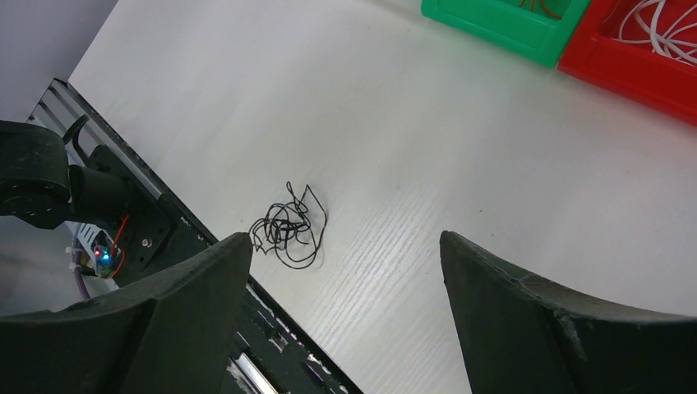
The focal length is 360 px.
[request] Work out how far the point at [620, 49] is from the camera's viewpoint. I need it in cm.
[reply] 22.2
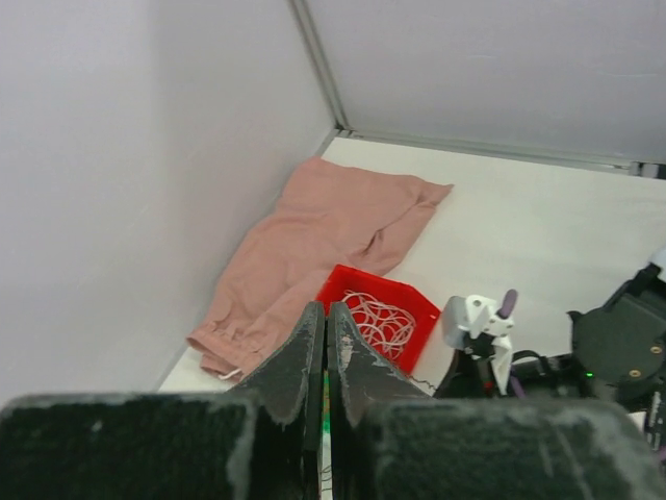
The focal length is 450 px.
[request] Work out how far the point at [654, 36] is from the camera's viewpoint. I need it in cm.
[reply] 66.0
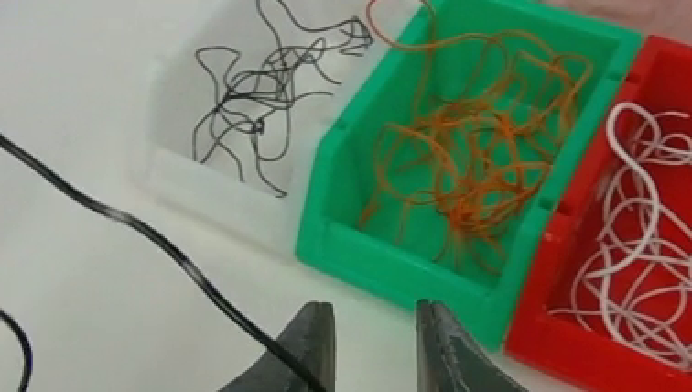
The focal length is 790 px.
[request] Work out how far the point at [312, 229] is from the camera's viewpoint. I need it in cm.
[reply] 41.5
